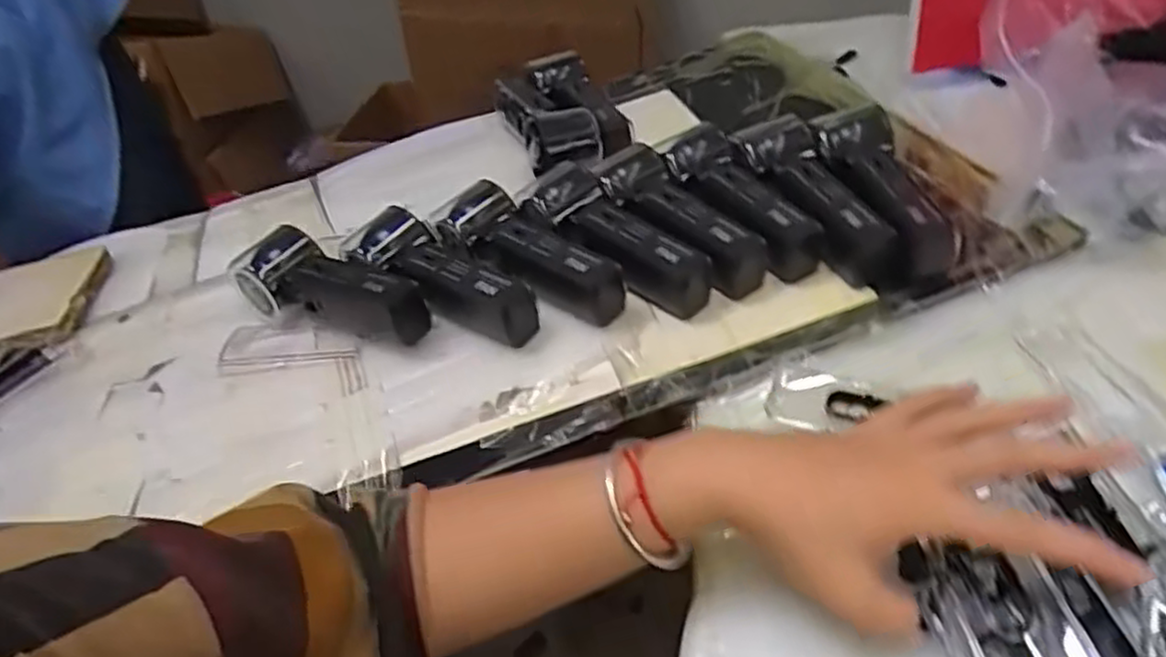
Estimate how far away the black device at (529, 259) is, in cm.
51.6
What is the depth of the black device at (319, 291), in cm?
50.9
